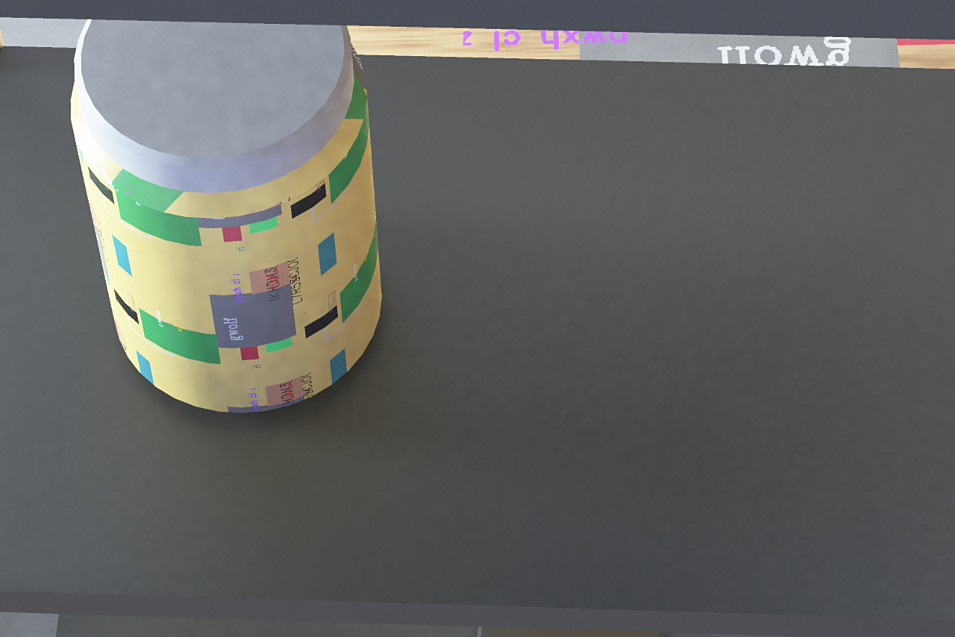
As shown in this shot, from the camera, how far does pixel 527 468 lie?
33.04 inches

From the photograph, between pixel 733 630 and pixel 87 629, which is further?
pixel 87 629

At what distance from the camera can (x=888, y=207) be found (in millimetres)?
891

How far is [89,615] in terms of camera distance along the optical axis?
3.681 ft

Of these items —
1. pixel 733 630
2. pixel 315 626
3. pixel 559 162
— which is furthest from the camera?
pixel 315 626

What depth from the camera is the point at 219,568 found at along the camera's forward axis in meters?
0.822

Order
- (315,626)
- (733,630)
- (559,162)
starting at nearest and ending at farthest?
(733,630), (559,162), (315,626)

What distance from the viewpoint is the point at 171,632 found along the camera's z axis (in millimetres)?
1117

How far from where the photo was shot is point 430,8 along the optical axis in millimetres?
592

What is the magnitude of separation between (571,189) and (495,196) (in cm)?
2.4

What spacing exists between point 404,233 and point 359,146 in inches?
4.29

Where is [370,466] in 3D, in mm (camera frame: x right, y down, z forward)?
(-32, 44, 840)

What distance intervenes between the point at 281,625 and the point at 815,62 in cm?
37.6

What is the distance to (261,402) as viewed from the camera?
0.840 metres

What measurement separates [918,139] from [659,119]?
8.4 centimetres

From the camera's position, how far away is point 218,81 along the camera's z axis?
29.99 inches

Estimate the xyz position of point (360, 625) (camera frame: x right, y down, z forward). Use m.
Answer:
(-0.046, 0.122, 1.118)

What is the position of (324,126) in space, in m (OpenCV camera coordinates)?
(-0.041, -0.052, 0.759)

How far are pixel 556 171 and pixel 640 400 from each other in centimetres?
9.0

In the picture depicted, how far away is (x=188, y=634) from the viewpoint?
1.117 metres

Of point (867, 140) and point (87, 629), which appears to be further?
point (87, 629)

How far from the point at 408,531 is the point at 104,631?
32.3 centimetres
